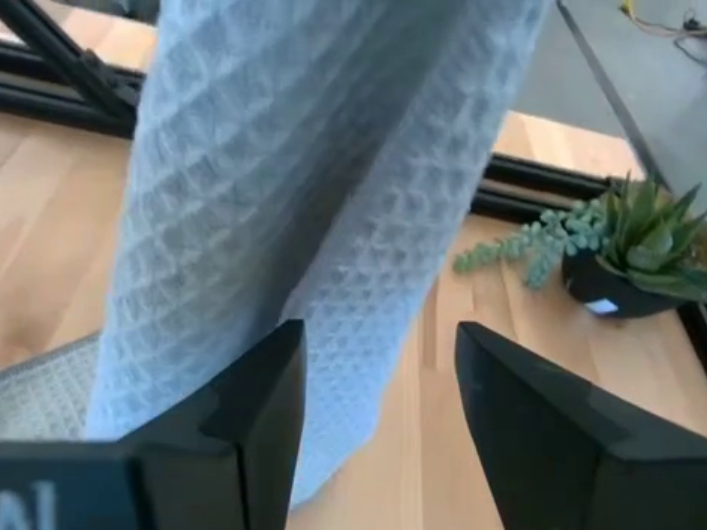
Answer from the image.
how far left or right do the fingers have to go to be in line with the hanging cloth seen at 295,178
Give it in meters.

left 0.016 m

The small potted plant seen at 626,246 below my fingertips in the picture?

no

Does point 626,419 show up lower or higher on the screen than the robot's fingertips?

lower

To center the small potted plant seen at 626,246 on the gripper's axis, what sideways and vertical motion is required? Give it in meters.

right 0.203 m; down 0.048 m

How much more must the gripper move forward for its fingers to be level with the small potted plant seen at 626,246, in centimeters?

23.1 cm

